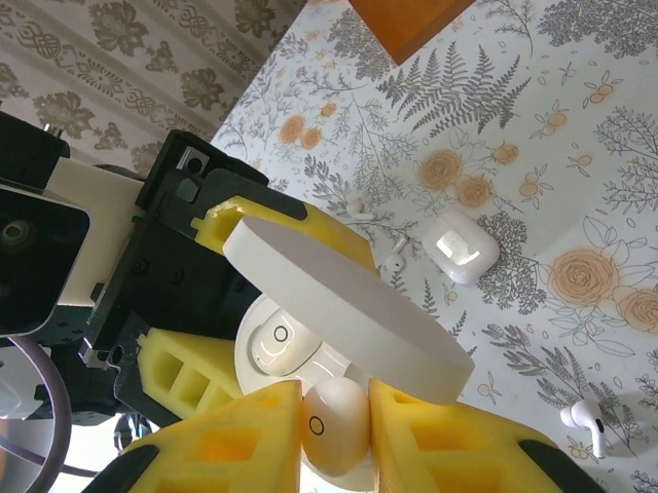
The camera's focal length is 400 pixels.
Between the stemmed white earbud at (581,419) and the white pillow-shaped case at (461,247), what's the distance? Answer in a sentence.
The distance is about 135 mm.
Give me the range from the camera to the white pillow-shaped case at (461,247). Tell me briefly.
309 mm from the camera.
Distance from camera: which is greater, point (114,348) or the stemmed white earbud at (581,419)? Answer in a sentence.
The stemmed white earbud at (581,419) is the more distant one.
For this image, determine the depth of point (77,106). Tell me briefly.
About 554 mm.
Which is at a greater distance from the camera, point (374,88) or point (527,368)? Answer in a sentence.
Point (374,88) is further away.
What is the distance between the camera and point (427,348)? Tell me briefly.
About 69 mm from the camera.
